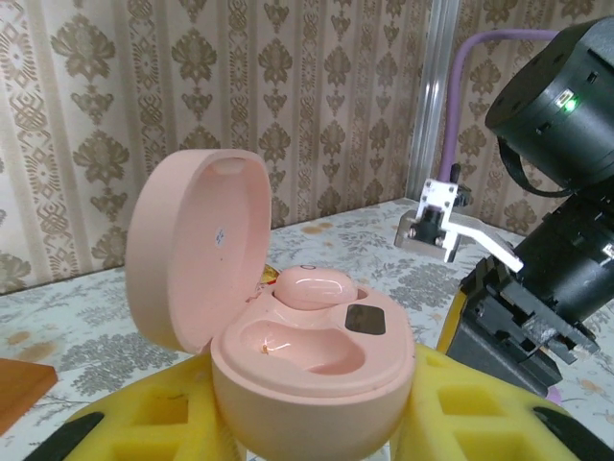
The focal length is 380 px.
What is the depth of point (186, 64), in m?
0.537
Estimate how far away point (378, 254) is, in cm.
63.2
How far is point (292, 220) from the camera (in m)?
0.757
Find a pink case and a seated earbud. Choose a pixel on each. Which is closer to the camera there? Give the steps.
Pink case: at (316, 399), depth ~ 5.6 cm
Seated earbud: at (313, 286), depth ~ 9.1 cm
Comparison: 5.6 < 9.1
Closer to the camera: pink case
